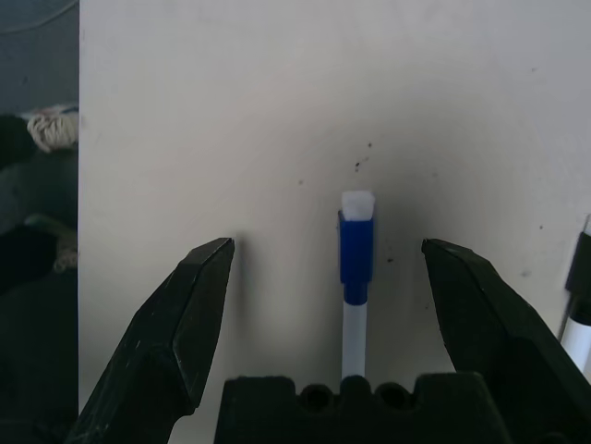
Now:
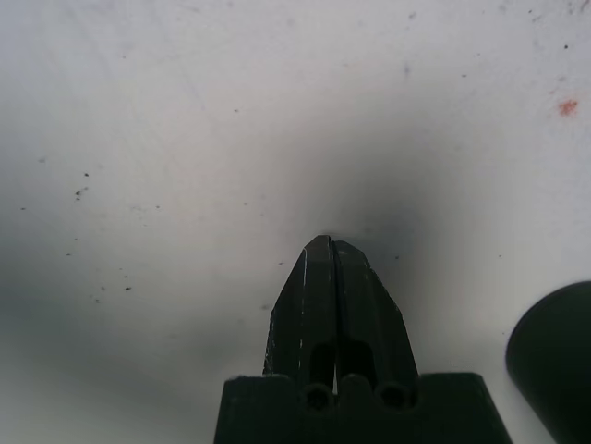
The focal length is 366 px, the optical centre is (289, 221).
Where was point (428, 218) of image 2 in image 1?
out of view
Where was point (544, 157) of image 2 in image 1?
out of view
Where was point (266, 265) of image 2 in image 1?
[543, 229]
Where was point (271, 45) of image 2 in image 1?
out of view
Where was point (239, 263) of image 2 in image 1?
[515, 228]
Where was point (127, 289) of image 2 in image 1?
[390, 260]
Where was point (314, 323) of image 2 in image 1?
on the gripper
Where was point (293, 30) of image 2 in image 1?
out of view
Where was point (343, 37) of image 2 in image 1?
out of view
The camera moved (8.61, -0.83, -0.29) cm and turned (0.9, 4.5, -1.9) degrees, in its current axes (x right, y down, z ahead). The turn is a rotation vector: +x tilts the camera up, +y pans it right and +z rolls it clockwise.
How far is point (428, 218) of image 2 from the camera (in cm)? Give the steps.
Match in image 1: out of view, so can't triangulate
Depth by eye ~ 12.9 cm
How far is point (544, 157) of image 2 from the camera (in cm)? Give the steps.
Match in image 1: out of view, so can't triangulate
Depth by eye ~ 12.3 cm
